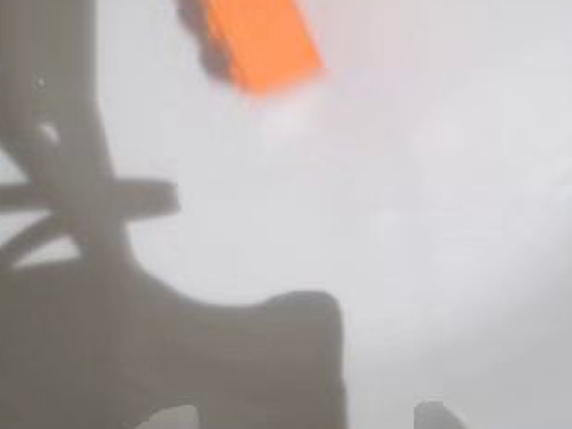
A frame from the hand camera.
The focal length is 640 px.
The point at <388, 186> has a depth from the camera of 12.2 centimetres.
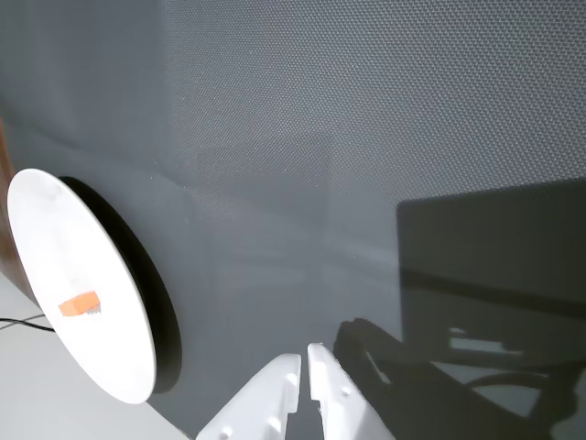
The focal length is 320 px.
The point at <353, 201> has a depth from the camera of 10.6 centimetres.
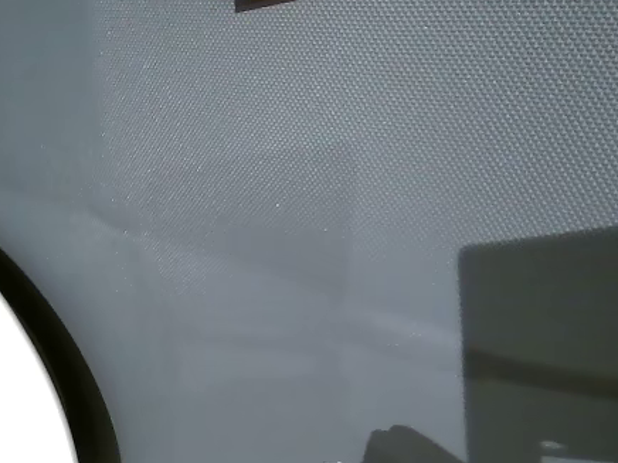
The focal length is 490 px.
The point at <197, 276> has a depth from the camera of 14.2 centimetres.
